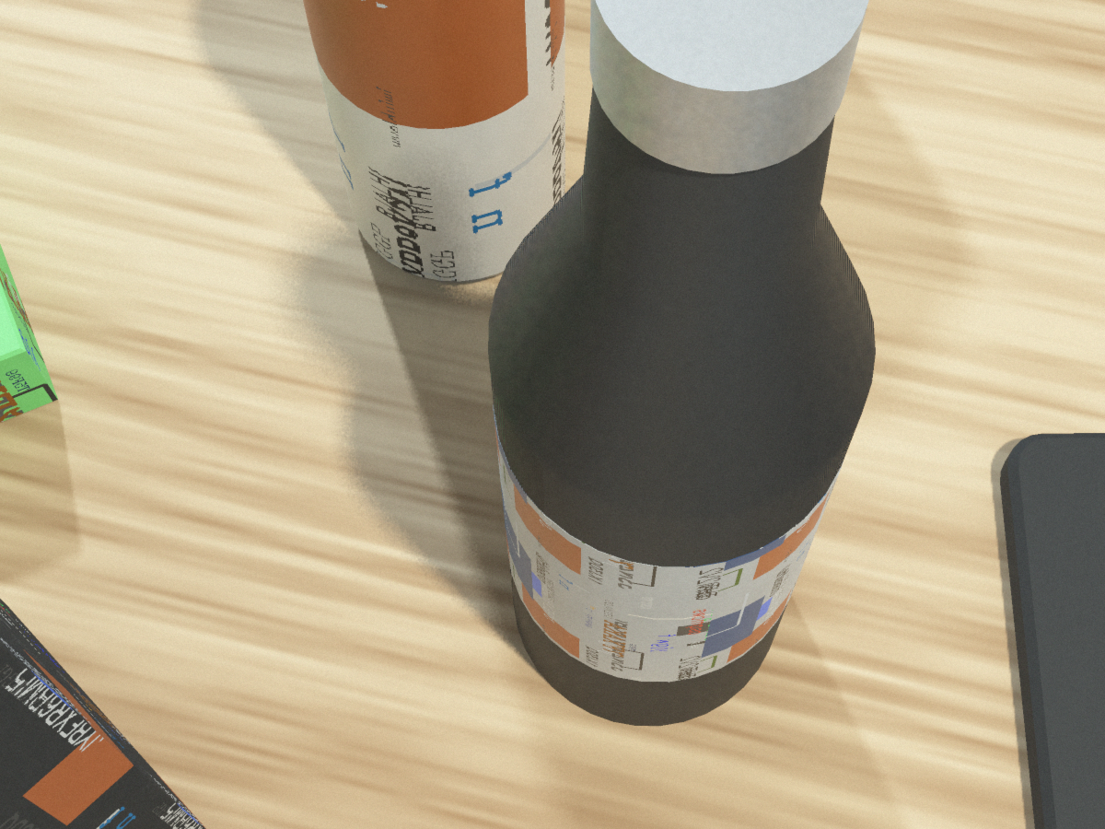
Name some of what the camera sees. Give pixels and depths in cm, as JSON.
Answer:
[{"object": "bottle", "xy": [680, 356], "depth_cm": 24.3}]

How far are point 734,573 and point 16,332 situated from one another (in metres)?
0.187

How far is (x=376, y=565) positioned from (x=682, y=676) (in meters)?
0.087

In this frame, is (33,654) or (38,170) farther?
(38,170)

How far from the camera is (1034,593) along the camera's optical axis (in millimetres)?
394

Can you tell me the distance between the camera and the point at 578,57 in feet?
1.515

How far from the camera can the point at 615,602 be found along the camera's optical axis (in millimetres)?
313

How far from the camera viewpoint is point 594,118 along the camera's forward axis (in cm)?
21.6

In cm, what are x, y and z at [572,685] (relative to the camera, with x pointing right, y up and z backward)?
(0.4, -5.8, -38.3)

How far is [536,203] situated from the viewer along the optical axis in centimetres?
41.5

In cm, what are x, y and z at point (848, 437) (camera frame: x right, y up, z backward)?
(4.5, -0.4, -27.4)

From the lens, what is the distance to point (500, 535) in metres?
0.413

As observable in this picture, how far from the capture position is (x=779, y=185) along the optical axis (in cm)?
21.1

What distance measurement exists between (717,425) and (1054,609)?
0.169m

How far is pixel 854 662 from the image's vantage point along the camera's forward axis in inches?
15.78

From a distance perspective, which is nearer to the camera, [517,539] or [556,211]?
[556,211]

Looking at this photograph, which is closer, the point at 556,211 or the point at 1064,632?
the point at 556,211

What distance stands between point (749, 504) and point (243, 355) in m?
0.195
